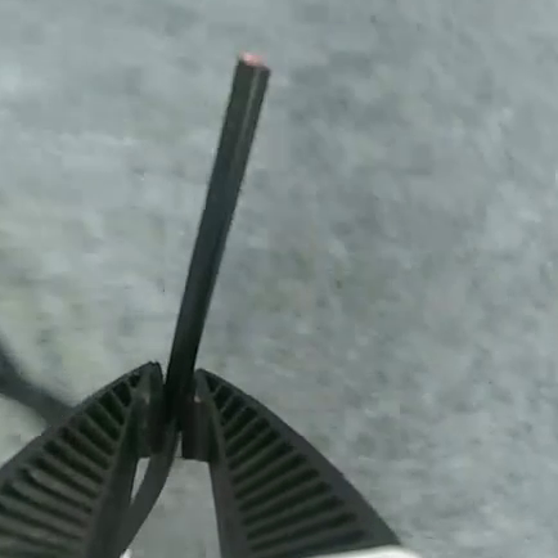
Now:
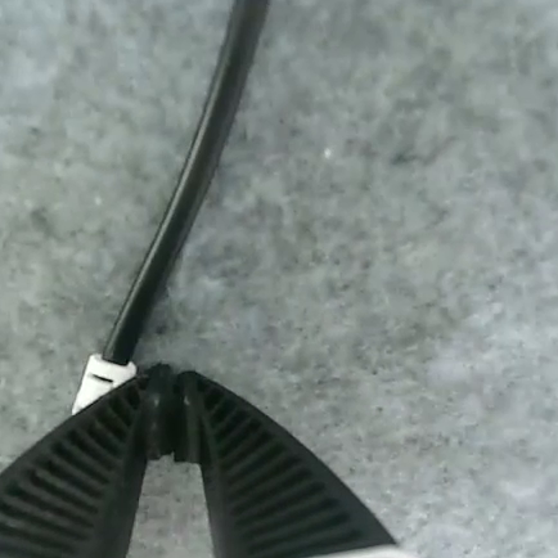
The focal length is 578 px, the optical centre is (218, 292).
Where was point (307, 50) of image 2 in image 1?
[426, 342]
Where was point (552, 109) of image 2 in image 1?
[539, 399]
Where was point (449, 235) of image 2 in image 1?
[480, 456]
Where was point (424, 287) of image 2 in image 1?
[463, 484]
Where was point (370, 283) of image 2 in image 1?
[435, 475]
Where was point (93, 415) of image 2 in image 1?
on the gripper
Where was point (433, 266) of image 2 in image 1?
[470, 472]
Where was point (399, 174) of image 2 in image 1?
[460, 415]
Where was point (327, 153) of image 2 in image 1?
[425, 396]
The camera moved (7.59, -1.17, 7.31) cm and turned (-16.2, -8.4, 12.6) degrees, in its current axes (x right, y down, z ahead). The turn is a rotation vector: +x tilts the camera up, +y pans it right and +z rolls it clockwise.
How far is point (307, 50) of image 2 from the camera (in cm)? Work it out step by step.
Match in image 1: (426, 342)
Lens distortion: small
With the camera's turn undone = (426, 342) rotated by (16.2, 8.4, -12.6) degrees = (523, 114)
Disparity in x = 523 - 307 = 216 px
Pixels from centre = 523 - 218 = 305 px
Depth = (focal length · move right - pixels from centre · move ahead) / disparity = (578 · 7.59 - 305 · 7.31) / 216 = (4387.02 - 2229.55) / 216 = 2157.47 / 216 = 10.0 cm
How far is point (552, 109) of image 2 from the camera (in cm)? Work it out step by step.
Match in image 1: (539, 399)
Lens distortion: small
With the camera's turn undone = (539, 399) rotated by (16.2, 8.4, -12.6) degrees = (662, 147)
Disparity in x = 662 - 552 = 110 px
Pixels from centre = 662 - 218 = 444 px
Depth = (focal length · move right - pixels from centre · move ahead) / disparity = (578 · 7.59 - 444 · 7.31) / 110 = (4387.02 - 3245.64) / 110 = 1141.38 / 110 = 10.4 cm
